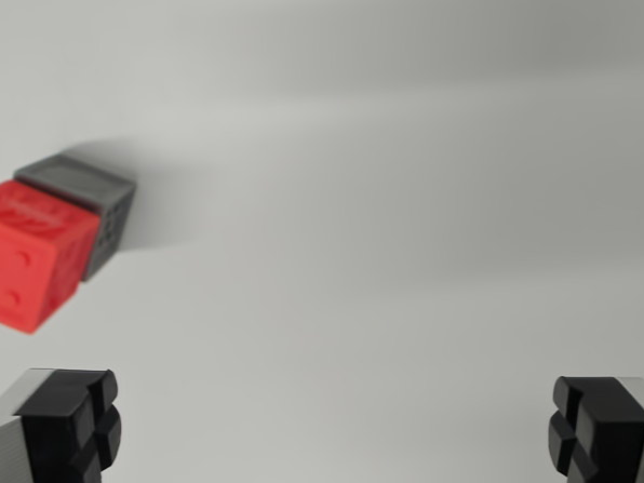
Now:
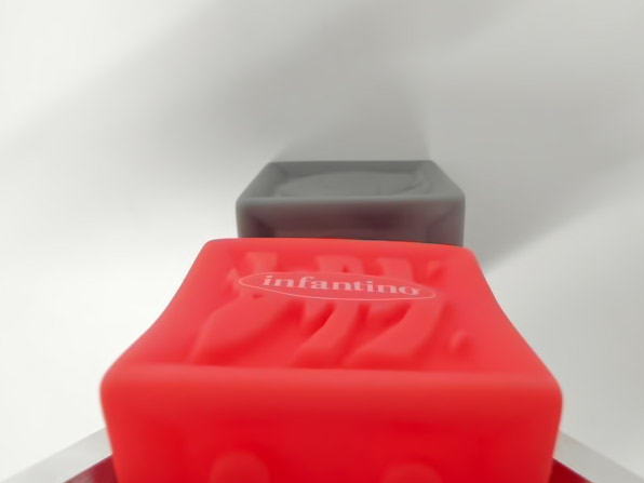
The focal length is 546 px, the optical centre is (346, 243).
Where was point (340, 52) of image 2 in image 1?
[105, 120]
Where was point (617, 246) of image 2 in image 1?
[212, 254]
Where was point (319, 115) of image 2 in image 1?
[88, 142]
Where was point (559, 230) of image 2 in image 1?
[187, 236]
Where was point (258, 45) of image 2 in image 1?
[68, 101]
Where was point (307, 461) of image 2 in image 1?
out of view
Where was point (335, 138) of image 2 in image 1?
[93, 155]
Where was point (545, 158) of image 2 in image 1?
[188, 202]
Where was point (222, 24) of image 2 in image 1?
[53, 86]
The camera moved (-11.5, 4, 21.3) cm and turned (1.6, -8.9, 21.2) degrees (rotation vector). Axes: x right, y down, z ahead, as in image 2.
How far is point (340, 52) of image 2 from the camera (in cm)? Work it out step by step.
Same point in image 1: (105, 120)
Lens distortion: small
Without the rotation = (105, 120) rotated by (-1.6, 8.9, -21.2) degrees = (176, 217)
Shift in y = 217 - 52 = 165 px
Pixels from centre = 217 - 243 = -26 px
Depth = (focal length × move down - pixels from centre × move ahead) / shift = (546 × 4 - (-26) × 21.3) / 165 = (2184 - (-553.8)) / 165 = 2737.8 / 165 = 16.6 cm
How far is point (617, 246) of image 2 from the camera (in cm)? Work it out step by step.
Same point in image 1: (212, 254)
Lens distortion: small
Without the rotation = (212, 254) rotated by (-1.6, 8.9, -21.2) degrees = (313, 300)
Shift in x = 313 - 617 = -304 px
Pixels from centre = 313 - 346 = -33 px
Depth = (focal length × move right - pixels from centre × move ahead) / shift = (546 × (-11.5) - (-33) × 21.3) / (-304) = (-6279 - (-702.9)) / (-304) = -5576.1 / (-304) = 18.3 cm
